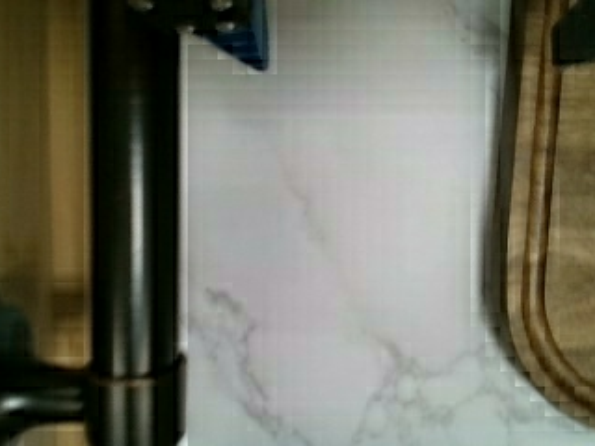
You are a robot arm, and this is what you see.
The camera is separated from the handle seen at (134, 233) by 5.4in.
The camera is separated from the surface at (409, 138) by 8.7in.
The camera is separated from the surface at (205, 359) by 9.2in.
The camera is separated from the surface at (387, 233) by 8.9in.
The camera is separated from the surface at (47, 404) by 5.5in.
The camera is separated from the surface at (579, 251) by 8.2in.
